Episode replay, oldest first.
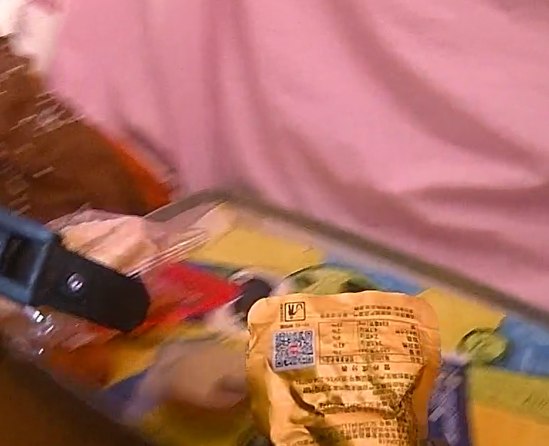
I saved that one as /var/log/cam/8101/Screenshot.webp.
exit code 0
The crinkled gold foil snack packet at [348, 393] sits 13.1 cm from the camera.
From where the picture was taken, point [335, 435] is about 12.3 cm away.
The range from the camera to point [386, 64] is 42.2 cm.
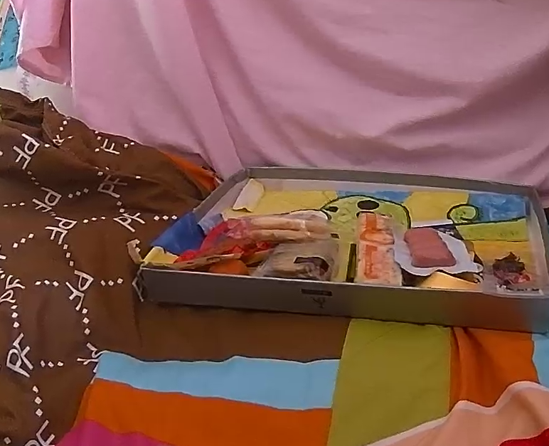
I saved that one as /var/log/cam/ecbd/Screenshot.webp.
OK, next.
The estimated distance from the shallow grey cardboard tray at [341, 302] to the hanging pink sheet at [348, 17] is 38.5 cm.
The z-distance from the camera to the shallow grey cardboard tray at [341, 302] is 39.8 cm.
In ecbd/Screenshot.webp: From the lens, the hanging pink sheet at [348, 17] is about 61.5 cm away.
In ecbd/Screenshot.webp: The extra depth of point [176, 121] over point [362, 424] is 35.0 cm.
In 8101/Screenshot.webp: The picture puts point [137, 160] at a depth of 45.4 cm.
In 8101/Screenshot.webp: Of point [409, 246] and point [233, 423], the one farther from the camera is point [409, 246].
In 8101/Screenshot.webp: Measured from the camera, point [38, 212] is 37.1 cm away.
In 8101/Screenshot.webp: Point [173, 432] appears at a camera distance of 22.1 cm.
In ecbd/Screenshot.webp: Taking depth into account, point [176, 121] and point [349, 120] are 22.1 cm apart.
